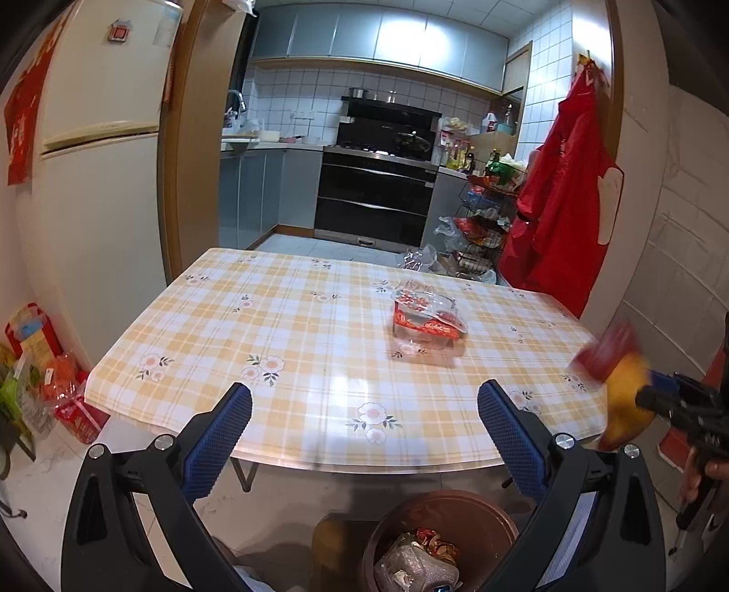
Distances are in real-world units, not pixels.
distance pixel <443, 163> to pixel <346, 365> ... 2.18 m
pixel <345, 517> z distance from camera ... 0.60 m
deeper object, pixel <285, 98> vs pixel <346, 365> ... Pixel <285, 98>
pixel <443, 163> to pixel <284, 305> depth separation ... 1.52 m
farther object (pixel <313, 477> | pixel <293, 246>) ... Pixel <293, 246>
